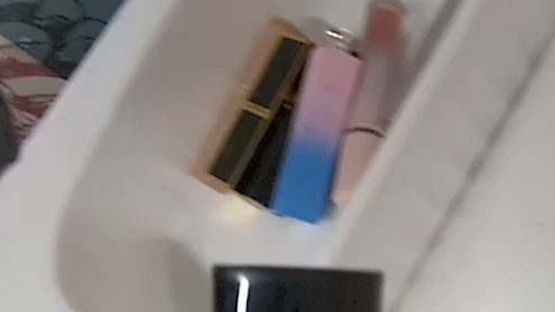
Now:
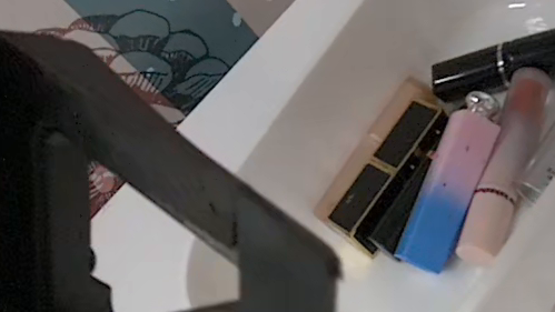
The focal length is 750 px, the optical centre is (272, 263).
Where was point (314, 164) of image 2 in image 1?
[185, 121]
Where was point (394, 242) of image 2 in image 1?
[268, 194]
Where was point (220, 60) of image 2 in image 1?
[98, 20]
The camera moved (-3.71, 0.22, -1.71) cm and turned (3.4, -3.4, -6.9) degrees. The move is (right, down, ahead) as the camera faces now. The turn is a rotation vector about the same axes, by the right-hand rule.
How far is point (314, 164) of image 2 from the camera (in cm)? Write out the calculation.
In image 1: (185, 121)
Lens distortion: small, but non-square pixels can throw off triangulation
Depth by eye ≈ 39.6 cm
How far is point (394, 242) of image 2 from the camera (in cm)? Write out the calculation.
In image 1: (268, 194)
Lens distortion: small
Without the rotation = (268, 194) rotated by (-3.4, 3.4, 6.9) degrees = (318, 241)
Shift in x = 318 - 394 = -76 px
Pixels from centre = 318 - 272 = 46 px
Depth = (focal length · move right - pixels from centre · move ahead) / shift = (750 · (-3.71) - 46 · (-1.71)) / (-76) = (-2782.5 - (-78.66)) / (-76) = -2703.84 / (-76) = 35.6 cm
